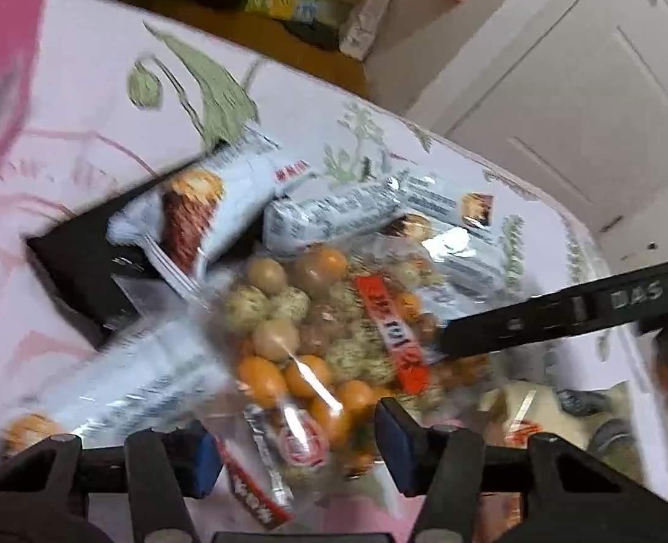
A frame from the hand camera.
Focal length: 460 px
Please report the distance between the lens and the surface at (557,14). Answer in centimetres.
95

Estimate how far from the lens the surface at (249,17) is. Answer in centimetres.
135

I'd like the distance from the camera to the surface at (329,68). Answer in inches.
55

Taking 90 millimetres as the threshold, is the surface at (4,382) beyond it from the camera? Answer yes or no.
yes

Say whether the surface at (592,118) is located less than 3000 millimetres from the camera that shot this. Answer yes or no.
yes

